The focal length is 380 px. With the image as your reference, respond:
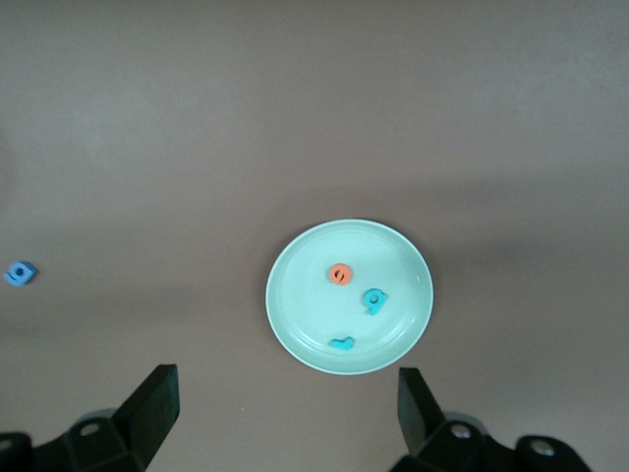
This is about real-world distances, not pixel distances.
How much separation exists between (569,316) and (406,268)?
0.733 ft

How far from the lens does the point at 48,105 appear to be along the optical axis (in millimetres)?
421

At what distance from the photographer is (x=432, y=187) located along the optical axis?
0.44 m

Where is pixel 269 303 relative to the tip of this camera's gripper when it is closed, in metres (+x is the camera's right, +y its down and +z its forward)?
(-0.046, 0.018, 0.289)

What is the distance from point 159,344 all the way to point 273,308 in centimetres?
16.5

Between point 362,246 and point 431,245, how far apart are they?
0.278ft

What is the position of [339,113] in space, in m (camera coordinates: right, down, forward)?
(0.025, -0.138, 0.422)

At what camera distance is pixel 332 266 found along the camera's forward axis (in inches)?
18.11

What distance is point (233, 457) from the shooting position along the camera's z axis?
536 millimetres

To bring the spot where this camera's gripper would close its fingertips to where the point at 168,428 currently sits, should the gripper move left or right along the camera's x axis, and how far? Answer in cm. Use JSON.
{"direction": "left", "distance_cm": 4.3}

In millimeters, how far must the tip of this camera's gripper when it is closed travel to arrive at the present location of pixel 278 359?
350

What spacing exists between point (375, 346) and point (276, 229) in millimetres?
195

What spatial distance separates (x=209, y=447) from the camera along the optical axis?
0.53 metres

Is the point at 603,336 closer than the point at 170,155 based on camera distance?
No

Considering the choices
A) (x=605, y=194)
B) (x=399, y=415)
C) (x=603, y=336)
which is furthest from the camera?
(x=603, y=336)

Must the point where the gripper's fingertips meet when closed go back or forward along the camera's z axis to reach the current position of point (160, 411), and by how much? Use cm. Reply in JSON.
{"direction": "back", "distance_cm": 3.2}

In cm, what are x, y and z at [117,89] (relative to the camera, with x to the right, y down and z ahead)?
(-22.1, -16.3, 41.7)

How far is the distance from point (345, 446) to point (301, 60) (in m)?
0.50

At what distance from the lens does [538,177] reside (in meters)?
0.44

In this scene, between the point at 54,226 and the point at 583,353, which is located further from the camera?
the point at 583,353

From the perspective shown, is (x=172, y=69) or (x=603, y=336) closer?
(x=172, y=69)

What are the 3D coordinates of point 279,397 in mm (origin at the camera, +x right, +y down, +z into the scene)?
(-51, 216, 511)

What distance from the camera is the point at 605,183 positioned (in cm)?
44.0

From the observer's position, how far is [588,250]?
460mm

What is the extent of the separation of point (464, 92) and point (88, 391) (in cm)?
60.6

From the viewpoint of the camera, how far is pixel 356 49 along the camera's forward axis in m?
0.41

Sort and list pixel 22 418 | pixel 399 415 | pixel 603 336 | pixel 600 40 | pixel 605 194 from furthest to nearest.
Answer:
pixel 22 418
pixel 603 336
pixel 605 194
pixel 600 40
pixel 399 415
